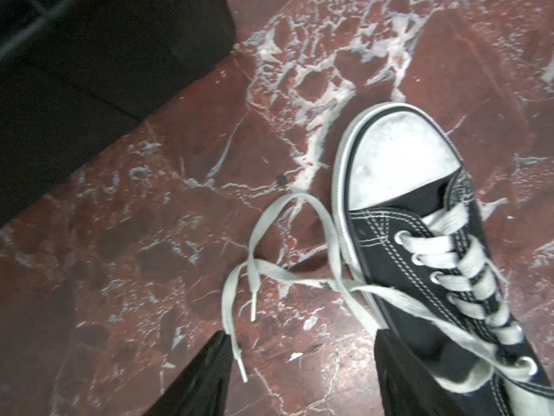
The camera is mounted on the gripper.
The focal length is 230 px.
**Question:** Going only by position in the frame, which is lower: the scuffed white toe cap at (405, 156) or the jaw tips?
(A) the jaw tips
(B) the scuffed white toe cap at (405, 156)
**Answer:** A

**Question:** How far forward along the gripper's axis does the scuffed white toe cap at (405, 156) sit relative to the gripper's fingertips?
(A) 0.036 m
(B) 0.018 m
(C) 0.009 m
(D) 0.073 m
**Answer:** D

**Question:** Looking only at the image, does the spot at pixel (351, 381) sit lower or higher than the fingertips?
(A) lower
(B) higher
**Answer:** A

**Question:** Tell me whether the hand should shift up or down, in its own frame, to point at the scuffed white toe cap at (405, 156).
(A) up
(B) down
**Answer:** A

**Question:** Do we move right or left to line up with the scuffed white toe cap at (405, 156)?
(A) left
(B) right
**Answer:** B

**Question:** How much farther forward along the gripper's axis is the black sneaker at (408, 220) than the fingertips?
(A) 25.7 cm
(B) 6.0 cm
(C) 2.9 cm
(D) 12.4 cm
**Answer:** B

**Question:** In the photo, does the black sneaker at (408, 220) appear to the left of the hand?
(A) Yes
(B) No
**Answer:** B

